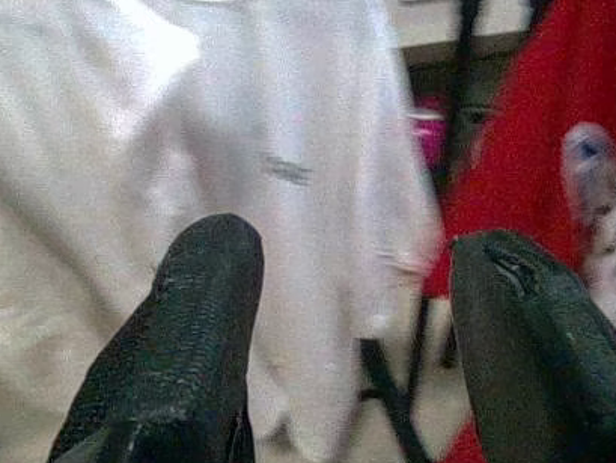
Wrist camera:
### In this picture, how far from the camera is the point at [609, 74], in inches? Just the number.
13.6

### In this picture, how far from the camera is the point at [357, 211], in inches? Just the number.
21.0

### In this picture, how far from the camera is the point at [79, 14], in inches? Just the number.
15.4

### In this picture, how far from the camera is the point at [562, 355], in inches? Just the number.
2.6

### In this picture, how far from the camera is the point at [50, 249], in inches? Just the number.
20.5

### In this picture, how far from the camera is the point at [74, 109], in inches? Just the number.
17.3

